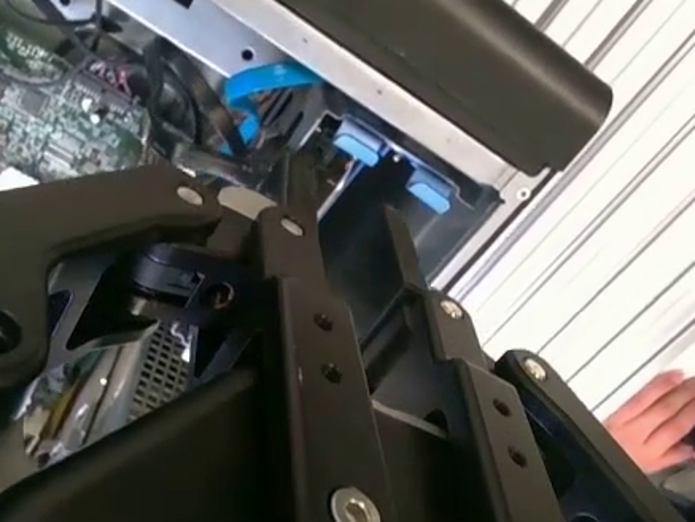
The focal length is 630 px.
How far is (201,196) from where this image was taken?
0.117 metres

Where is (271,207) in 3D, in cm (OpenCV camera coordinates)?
(-1.5, -1.1, 12.6)

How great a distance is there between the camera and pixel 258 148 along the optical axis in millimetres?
246

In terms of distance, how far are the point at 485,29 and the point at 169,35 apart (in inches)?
5.10

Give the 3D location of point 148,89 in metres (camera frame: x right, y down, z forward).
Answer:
(-0.109, -0.094, 0.337)

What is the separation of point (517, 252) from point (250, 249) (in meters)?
0.338

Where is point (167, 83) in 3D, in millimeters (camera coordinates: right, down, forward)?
(-98, -97, 335)

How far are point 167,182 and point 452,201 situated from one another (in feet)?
0.430

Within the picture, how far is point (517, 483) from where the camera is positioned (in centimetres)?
8.4

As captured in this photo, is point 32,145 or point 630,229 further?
point 630,229

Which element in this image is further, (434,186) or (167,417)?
(434,186)

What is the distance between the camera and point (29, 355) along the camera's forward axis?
0.228 feet

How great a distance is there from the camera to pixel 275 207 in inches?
5.02

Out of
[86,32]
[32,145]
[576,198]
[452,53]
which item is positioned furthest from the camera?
[576,198]

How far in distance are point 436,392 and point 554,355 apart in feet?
1.293

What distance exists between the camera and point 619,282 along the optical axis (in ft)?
1.458

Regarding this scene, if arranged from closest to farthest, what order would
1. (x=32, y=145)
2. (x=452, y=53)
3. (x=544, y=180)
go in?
(x=452, y=53) → (x=544, y=180) → (x=32, y=145)

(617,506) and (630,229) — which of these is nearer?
(617,506)

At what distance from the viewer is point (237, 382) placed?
86 millimetres

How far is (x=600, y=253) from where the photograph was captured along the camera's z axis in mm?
432

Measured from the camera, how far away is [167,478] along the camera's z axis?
0.226 ft

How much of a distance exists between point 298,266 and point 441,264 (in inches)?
5.33

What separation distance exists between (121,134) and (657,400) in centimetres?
56.0
